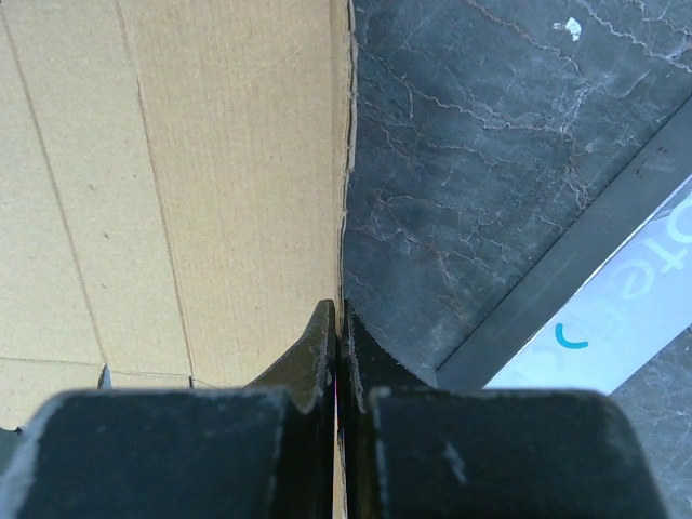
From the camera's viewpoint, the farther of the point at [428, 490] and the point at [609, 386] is the point at [609, 386].
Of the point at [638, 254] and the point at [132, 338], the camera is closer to the point at [638, 254].
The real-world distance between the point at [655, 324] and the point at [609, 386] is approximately 3 centimeters.
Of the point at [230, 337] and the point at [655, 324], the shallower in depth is the point at [655, 324].
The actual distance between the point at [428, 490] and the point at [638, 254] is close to 15 centimeters.
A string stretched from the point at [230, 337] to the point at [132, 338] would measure 5 centimeters.
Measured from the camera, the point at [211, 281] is 20 centimeters away.
